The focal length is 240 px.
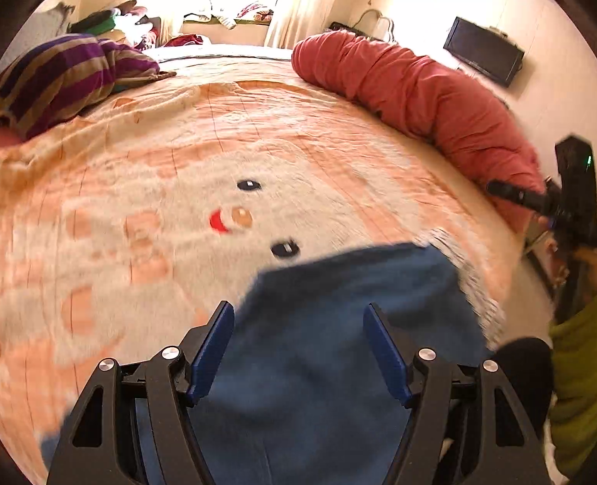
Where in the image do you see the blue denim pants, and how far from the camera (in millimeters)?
(339, 301), 222 millimeters

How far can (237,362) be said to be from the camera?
16.4cm

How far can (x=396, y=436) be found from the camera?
149 millimetres

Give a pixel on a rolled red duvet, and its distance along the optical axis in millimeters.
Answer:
[424, 93], 519 millimeters

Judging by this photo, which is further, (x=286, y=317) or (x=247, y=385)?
(x=286, y=317)

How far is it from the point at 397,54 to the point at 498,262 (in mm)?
653

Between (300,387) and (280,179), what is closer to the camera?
(300,387)

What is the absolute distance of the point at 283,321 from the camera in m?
0.195

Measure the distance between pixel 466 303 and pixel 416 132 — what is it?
0.614m

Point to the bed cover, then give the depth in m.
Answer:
[185,178], 0.295 m

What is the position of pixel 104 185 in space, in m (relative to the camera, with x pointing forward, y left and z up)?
(0.250, 0.280, 0.084)

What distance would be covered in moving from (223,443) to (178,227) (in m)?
0.221

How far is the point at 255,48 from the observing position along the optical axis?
1138 mm

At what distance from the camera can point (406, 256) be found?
0.286 m

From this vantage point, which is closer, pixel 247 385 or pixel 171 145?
pixel 247 385

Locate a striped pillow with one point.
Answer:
[69, 78]

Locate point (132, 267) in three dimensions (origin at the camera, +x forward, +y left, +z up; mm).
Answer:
(200, 172, -25)

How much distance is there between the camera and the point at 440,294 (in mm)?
257

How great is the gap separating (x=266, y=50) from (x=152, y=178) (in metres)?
1.403

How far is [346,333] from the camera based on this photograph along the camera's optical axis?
203 mm

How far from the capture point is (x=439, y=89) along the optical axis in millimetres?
486
